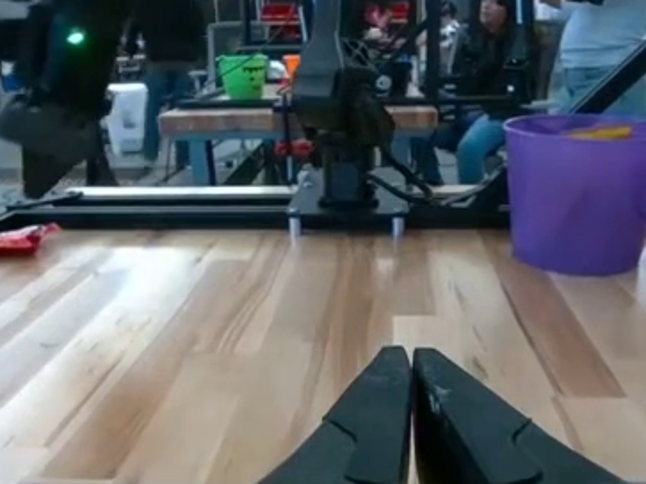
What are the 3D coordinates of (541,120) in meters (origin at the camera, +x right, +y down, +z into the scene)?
(0.203, -0.112, 0.526)

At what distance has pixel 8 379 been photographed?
0.360 metres

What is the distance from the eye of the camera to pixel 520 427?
6.9cm

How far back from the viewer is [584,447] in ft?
0.893

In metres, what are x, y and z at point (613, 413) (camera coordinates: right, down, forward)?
(0.157, 0.092, 0.295)

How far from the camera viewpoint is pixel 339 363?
361 millimetres

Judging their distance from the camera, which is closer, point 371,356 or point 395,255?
point 371,356

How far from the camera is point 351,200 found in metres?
0.612

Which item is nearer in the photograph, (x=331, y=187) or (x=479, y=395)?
(x=479, y=395)

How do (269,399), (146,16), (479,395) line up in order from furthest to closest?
1. (146,16)
2. (269,399)
3. (479,395)

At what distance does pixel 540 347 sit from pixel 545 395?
0.055 meters

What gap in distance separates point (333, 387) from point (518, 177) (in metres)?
0.258

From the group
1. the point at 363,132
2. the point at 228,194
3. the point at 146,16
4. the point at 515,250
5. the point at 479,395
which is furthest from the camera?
the point at 228,194

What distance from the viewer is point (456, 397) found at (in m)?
0.079

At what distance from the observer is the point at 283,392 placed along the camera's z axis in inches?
13.13

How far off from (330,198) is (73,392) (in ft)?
1.119

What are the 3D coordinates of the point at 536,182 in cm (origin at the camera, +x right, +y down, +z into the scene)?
(17.6, -4.9, 46.6)

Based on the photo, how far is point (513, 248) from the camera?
0.522m

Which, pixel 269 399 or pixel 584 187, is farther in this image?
pixel 584 187

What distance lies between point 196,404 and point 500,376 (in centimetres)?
17.8

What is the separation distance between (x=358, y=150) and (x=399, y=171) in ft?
0.257

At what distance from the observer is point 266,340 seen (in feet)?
1.292

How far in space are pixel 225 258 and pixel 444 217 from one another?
22.9 centimetres
